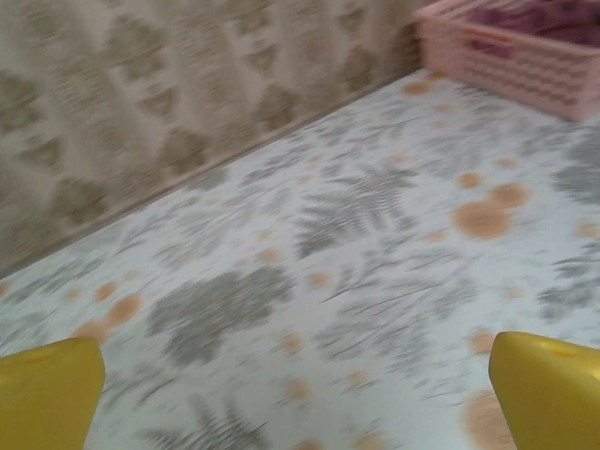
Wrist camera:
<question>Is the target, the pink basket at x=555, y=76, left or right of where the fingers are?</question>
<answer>Right</answer>
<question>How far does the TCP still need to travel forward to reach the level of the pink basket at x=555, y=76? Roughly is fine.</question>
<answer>Roughly 35cm</answer>
